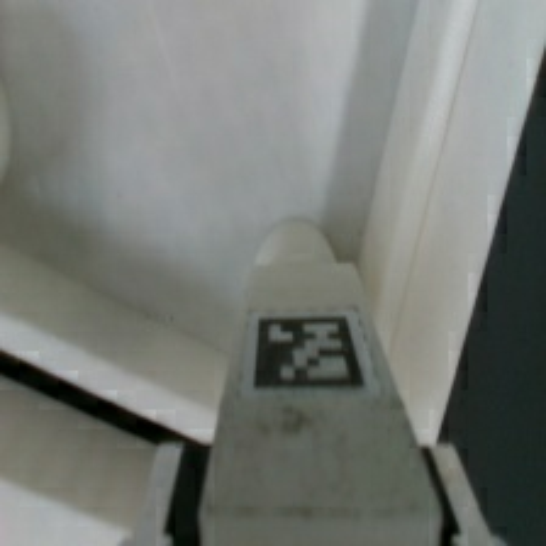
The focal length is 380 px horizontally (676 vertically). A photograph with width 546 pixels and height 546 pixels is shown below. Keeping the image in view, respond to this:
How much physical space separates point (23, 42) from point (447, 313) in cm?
14.0

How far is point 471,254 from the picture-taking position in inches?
4.43

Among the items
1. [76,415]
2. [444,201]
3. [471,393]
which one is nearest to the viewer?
[444,201]

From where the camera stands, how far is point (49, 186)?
0.130 meters

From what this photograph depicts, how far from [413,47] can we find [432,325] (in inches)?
1.99

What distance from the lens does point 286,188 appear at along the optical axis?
13.3 cm

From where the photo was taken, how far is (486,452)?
15.5 cm

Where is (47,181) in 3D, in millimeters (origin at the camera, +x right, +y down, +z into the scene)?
(-77, -16, 129)

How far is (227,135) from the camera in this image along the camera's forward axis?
0.130m

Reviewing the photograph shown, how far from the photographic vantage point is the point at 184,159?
0.130m

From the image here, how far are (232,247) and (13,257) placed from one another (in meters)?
0.073

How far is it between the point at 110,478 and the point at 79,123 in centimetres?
6.6

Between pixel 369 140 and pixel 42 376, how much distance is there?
4.92 inches

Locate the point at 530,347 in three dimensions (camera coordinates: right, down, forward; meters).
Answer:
(0.098, 0.017, 0.149)

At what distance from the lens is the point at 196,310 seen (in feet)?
0.453

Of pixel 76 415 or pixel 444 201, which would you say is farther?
pixel 76 415

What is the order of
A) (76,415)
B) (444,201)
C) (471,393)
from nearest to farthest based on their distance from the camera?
(444,201), (76,415), (471,393)

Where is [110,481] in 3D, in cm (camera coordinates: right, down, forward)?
(-5.2, 3.8, 12.1)

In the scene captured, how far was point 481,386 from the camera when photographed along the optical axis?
15.0 cm

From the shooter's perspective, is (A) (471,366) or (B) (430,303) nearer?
(B) (430,303)

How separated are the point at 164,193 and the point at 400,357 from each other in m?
0.083

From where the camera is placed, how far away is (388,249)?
113mm

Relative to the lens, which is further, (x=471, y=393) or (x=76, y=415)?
(x=471, y=393)
